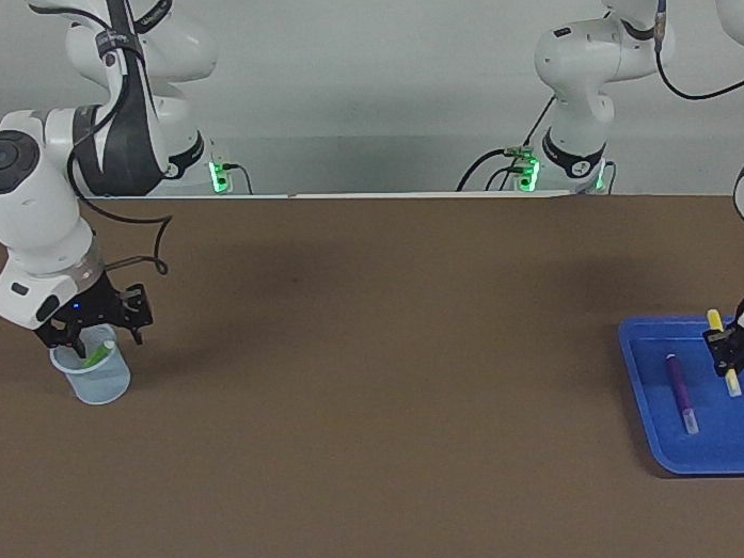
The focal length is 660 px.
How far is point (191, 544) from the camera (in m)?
0.86
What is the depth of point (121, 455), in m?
0.94
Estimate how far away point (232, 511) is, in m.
0.89
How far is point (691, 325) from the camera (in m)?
1.05
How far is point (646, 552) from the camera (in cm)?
86.7
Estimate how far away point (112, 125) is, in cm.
69.5
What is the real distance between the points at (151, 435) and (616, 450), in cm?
67.8
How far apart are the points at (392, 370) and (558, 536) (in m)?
0.34
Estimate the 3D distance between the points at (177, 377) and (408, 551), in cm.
43.9
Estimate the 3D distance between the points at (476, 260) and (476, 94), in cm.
83.0
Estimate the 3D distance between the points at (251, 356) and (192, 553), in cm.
30.9
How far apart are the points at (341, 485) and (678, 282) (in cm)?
68.3
